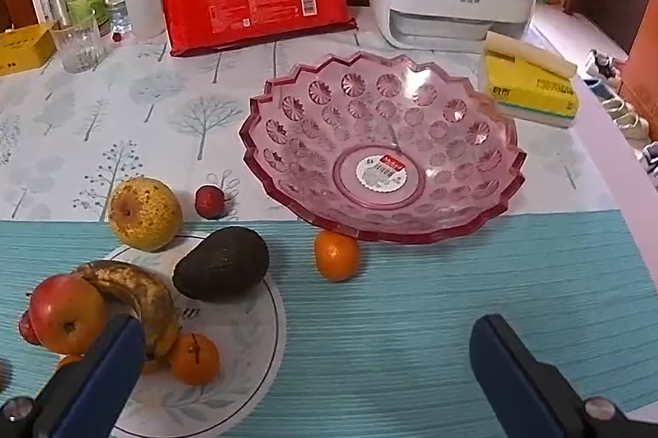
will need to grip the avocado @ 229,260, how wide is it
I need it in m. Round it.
roughly 0.05 m
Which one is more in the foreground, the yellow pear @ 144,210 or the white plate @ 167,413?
the white plate
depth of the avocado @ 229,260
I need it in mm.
roughly 333 mm
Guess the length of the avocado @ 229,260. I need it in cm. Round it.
roughly 8 cm
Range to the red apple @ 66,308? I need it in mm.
roughly 291 mm
